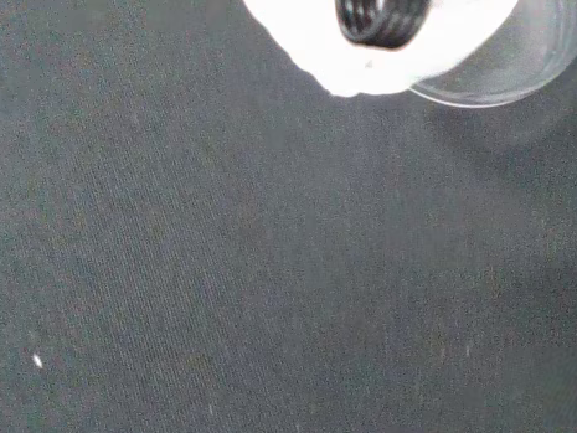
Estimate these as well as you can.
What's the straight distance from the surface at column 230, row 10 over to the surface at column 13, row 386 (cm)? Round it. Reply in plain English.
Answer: Roughly 11 centimetres.
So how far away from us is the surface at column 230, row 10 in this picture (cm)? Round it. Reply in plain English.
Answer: I'd say 21 centimetres.
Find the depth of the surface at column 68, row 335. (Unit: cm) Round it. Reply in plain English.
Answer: 17 centimetres from the camera.
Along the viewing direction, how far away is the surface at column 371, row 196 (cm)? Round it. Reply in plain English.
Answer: I'd estimate 18 centimetres.
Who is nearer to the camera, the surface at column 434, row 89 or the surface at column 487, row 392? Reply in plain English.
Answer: The closer one is the surface at column 487, row 392.
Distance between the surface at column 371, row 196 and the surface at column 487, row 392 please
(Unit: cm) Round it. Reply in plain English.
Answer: About 5 centimetres, straight-line.
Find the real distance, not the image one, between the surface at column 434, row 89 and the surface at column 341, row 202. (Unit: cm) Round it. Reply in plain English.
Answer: approx 4 centimetres
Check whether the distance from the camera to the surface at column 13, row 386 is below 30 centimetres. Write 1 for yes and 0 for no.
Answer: 1
